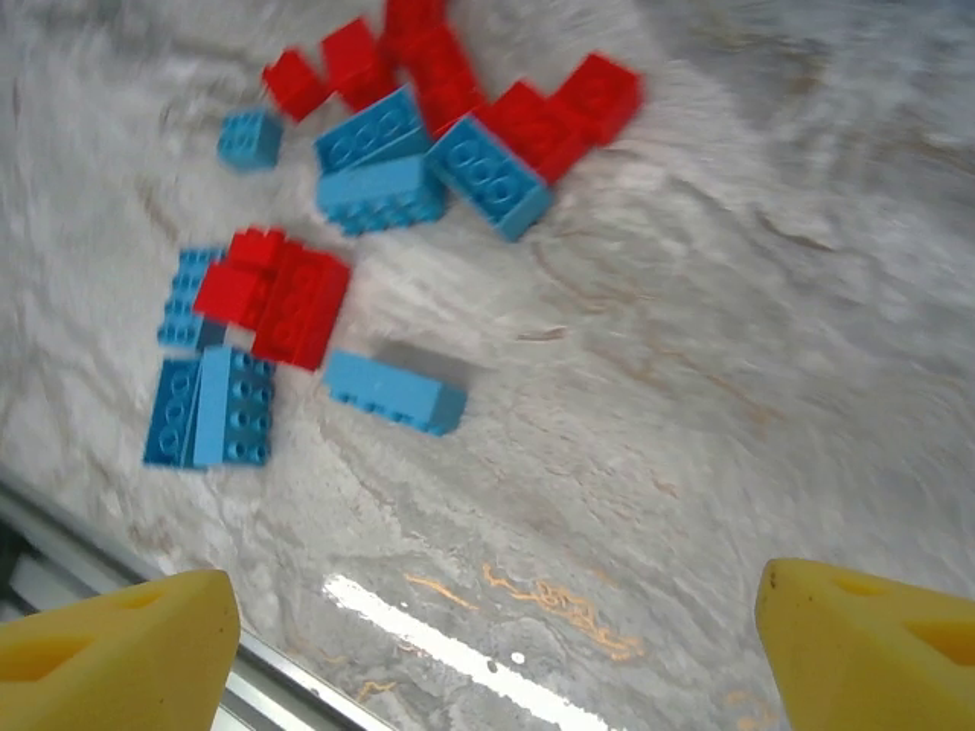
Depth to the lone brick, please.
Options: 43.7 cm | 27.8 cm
27.8 cm
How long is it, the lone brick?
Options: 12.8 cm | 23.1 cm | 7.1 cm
7.1 cm
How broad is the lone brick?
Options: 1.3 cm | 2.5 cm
2.5 cm
